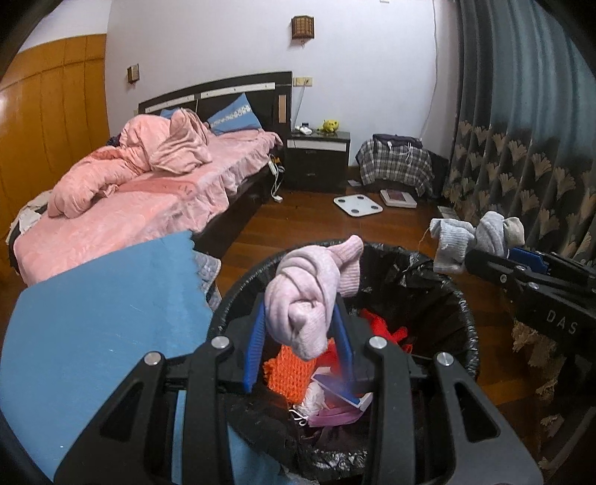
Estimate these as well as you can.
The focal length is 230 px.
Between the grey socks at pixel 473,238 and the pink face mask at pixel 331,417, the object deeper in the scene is the pink face mask.
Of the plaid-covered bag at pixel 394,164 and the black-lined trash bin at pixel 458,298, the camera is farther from the plaid-covered bag.
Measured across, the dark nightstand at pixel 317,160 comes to 50.5 cm.
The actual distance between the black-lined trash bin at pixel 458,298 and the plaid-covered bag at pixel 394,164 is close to 167.8 cm.
